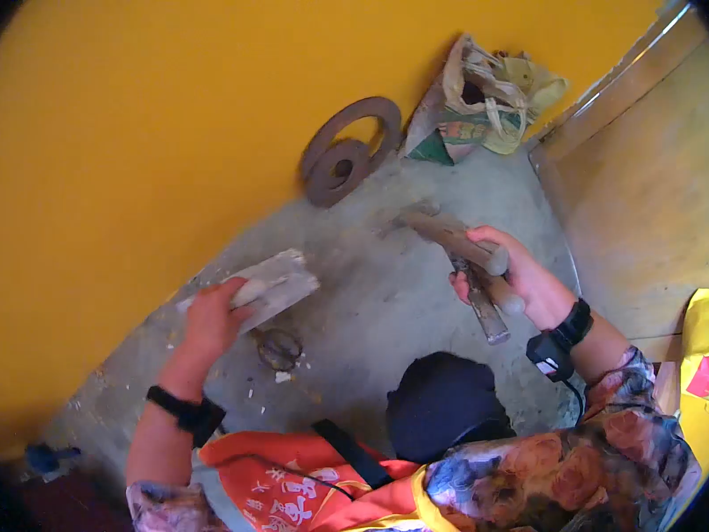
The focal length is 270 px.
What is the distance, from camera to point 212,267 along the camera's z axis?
58.7cm

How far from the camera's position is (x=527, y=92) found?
1.673ft

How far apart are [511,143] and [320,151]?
0.634 meters

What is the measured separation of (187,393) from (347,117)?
0.512 metres

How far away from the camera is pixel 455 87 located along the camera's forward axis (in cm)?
40.3

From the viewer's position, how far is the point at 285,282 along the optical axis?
1.426 feet

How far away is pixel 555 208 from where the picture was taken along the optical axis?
29.19 inches

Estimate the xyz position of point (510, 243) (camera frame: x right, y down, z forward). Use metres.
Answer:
(0.183, -0.025, 0.281)

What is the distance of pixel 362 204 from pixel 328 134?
0.804ft

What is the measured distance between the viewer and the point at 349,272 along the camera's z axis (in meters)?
0.649

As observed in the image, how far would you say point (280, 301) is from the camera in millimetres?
428

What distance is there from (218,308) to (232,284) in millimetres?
52

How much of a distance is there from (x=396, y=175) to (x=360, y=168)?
12.5cm

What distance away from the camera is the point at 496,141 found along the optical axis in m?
0.713

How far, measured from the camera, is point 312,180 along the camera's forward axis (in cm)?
53.1

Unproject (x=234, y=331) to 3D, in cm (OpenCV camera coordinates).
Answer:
(-16.2, 9.0, 33.6)

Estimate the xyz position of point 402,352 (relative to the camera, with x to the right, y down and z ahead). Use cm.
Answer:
(11.2, 20.6, 61.6)
